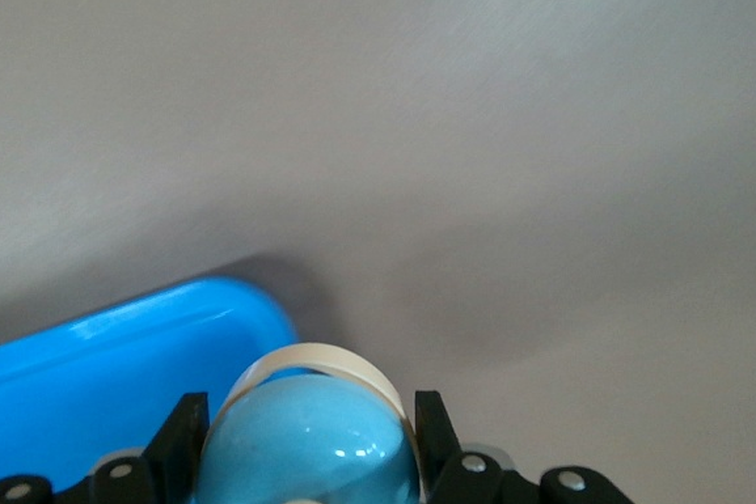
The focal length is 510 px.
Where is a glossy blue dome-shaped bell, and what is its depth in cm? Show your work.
Location: (312, 437)
Endpoints: (203, 456), (413, 456)
Apparent span = 413 − 203 = 210 px
Actual span ≈ 5.3 cm
Distance from the camera = focal length × actual span / apparent span = 510 × 5.3 / 210 = 12.9 cm
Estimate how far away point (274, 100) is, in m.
0.24
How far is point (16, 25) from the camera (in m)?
0.24
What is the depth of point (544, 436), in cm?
25.3
